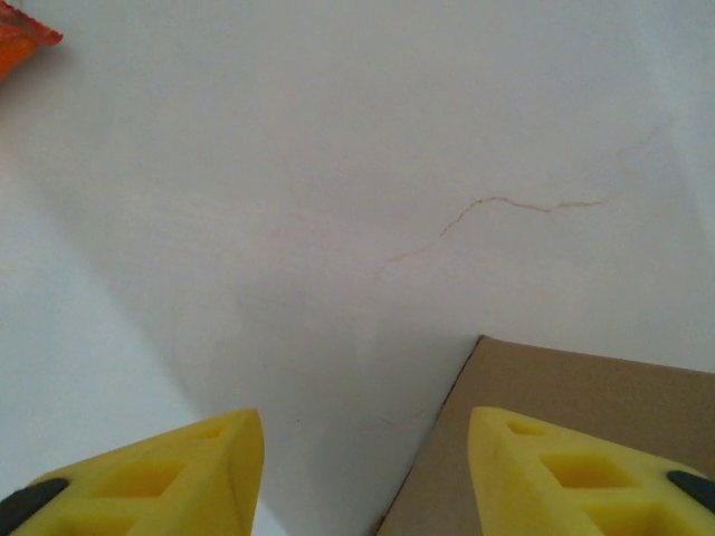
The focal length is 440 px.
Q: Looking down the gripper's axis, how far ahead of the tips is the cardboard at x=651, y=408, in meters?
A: ~0.010 m.
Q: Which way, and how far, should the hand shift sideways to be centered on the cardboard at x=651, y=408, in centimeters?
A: 6.8 cm right.
